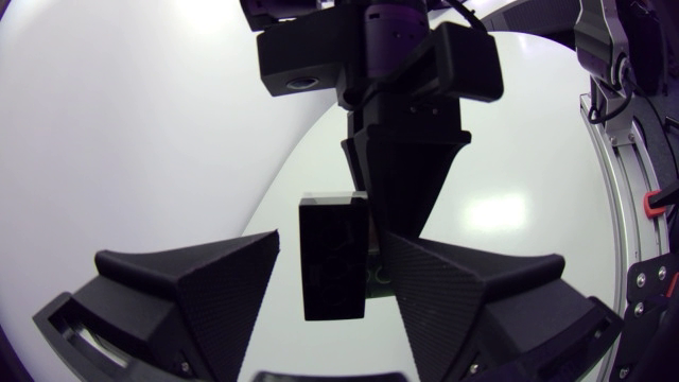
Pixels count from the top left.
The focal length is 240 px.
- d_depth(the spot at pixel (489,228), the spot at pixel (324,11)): 6.0 in
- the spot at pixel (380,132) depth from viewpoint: 3.5 in
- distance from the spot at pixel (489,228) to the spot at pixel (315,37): 11.8 in
